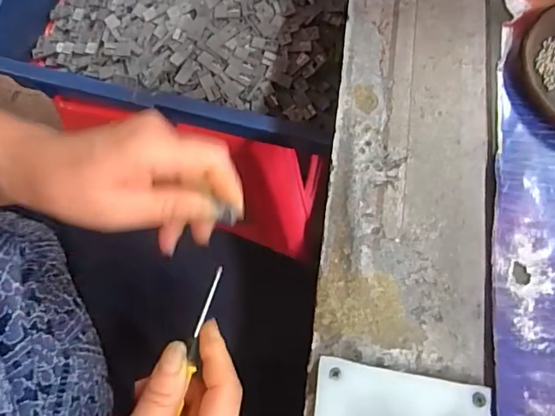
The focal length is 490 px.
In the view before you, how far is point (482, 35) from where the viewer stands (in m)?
0.346

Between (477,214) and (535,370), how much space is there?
9.5cm

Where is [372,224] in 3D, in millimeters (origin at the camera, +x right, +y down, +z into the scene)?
(61, 10, 309)

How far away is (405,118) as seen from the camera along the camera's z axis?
0.330 metres

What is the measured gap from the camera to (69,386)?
1.010 ft

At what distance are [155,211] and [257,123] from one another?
0.179 meters

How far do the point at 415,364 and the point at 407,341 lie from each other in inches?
0.52

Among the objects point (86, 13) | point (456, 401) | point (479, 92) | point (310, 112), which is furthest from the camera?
point (86, 13)

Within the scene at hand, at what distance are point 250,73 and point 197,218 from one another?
24.0cm

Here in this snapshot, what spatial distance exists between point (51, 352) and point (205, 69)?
0.308 metres

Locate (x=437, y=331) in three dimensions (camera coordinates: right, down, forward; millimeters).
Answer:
(94, 72, 288)

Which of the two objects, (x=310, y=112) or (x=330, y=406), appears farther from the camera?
(x=310, y=112)

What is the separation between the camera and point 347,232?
12.14 inches

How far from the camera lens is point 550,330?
0.283m

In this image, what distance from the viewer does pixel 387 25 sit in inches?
13.89

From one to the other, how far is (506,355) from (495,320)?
20 mm

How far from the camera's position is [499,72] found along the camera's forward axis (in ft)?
1.094

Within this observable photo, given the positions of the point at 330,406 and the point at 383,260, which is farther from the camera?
the point at 383,260

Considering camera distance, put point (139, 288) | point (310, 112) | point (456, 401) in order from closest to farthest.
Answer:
point (456, 401) < point (139, 288) < point (310, 112)

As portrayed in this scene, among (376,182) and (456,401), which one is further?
(376,182)

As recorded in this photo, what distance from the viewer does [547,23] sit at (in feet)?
1.078

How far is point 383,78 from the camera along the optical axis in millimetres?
341

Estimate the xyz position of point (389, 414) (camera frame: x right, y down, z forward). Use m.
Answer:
(0.061, 0.111, 0.269)
